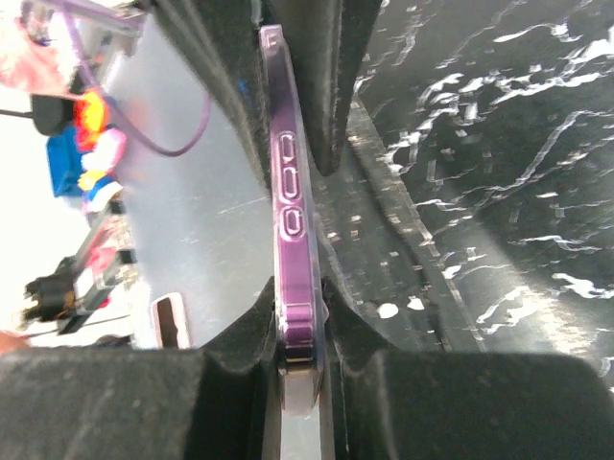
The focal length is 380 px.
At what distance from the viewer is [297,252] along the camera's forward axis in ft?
0.306

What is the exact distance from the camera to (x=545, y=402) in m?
0.032

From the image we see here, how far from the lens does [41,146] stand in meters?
2.204

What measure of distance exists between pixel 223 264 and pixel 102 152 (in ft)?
1.322

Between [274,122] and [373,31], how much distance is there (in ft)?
0.930

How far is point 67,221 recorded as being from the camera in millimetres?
2185

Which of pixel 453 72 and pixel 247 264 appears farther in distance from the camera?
pixel 247 264

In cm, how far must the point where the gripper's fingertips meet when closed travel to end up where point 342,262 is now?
22.8

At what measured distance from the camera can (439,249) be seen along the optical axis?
30.4cm

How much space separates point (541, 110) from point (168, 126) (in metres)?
0.537

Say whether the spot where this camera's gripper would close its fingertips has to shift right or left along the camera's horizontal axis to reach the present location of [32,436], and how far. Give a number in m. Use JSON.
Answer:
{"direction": "left", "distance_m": 0.021}

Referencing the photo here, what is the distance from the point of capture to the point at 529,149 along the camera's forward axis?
25.9cm

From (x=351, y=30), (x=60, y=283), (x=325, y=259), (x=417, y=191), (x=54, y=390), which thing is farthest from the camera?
(x=60, y=283)

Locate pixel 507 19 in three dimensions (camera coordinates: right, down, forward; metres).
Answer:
(0.144, -0.154, 0.268)

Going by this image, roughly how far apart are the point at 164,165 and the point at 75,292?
45.2cm

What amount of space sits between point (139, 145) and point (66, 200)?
1892 millimetres

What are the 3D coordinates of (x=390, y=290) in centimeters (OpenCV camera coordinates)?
(7.5, 5.1, 33.8)

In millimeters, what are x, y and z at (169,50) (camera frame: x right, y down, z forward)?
(-226, -300, 610)

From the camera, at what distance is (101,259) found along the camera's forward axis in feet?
2.591

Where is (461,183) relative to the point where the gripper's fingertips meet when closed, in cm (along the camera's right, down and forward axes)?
(12.1, -5.9, 14.2)

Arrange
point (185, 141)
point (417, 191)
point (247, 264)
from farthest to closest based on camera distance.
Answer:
point (185, 141), point (247, 264), point (417, 191)

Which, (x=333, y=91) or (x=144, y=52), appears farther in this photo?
(x=144, y=52)

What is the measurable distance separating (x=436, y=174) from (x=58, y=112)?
1635 mm

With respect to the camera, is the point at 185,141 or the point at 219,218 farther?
the point at 185,141

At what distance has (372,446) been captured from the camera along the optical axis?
0.046m

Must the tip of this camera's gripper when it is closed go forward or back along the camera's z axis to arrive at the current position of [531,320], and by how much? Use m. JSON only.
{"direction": "forward", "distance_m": 0.109}

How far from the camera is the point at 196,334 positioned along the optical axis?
1.838 feet
